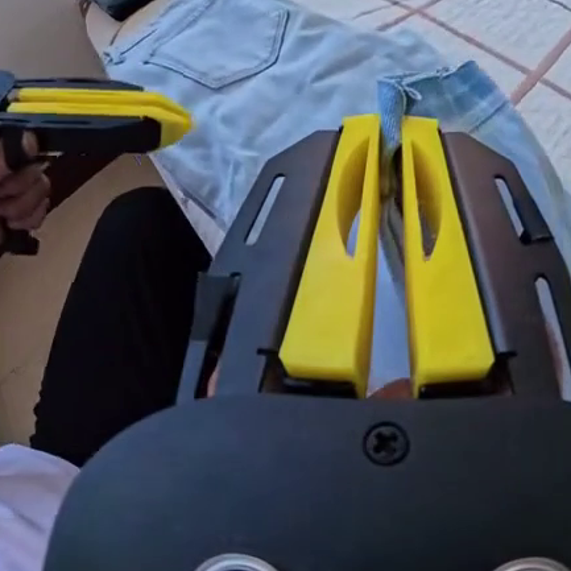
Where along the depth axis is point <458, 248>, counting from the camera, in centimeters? approx. 7.4 centimeters
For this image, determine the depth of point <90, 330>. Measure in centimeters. approx. 41.6 centimeters
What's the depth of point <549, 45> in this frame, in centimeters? approx. 29.2 centimeters
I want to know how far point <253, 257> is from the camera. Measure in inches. approx. 3.3 inches
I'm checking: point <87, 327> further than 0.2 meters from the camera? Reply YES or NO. YES
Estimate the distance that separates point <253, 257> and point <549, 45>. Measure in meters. approx. 0.460 meters
